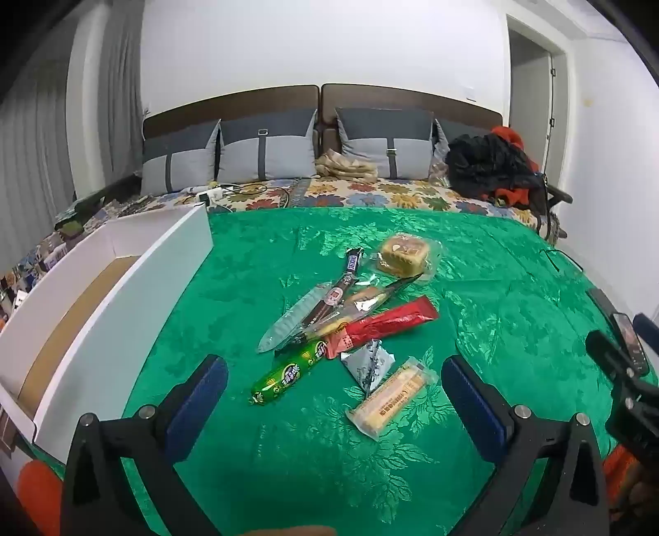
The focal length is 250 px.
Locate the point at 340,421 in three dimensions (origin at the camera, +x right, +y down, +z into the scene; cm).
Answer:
(0.8, 12.8, 21.4)

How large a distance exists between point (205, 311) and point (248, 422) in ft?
0.617

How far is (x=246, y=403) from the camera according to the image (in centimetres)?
22.6

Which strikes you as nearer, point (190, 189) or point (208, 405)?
point (208, 405)

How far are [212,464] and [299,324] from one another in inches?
7.65

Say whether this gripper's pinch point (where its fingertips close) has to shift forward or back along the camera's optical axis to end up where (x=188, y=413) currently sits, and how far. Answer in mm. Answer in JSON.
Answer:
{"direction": "back", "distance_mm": 63}

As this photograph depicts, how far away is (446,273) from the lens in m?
0.415

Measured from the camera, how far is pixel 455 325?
312 mm

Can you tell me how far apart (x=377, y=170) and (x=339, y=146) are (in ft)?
1.037

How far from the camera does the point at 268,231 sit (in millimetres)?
546

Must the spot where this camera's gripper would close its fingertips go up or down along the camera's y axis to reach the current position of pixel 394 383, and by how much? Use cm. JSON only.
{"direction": "down", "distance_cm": 6.1}

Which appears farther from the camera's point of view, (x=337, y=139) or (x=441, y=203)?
(x=337, y=139)

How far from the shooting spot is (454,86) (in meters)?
1.158

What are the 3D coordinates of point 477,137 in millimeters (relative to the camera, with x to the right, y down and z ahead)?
(758, -765, 1008)

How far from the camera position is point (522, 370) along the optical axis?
0.241 m

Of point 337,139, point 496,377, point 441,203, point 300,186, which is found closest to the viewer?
point 496,377

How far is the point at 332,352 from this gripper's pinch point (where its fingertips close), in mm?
150

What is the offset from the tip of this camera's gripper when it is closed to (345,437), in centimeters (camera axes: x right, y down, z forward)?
(1.2, 10.4, 7.0)

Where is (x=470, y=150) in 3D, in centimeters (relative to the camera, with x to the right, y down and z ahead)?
(69.5, -67.3, 101.5)

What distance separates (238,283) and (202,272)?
0.092 meters

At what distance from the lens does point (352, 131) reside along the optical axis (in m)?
1.203

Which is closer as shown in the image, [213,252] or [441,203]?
[213,252]

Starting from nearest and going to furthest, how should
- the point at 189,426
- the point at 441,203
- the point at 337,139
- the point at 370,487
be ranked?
the point at 189,426, the point at 370,487, the point at 441,203, the point at 337,139

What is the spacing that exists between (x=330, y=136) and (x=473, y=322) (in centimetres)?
136.0

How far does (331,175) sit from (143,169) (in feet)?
3.942

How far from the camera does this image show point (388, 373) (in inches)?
10.13

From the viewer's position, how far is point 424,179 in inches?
51.02
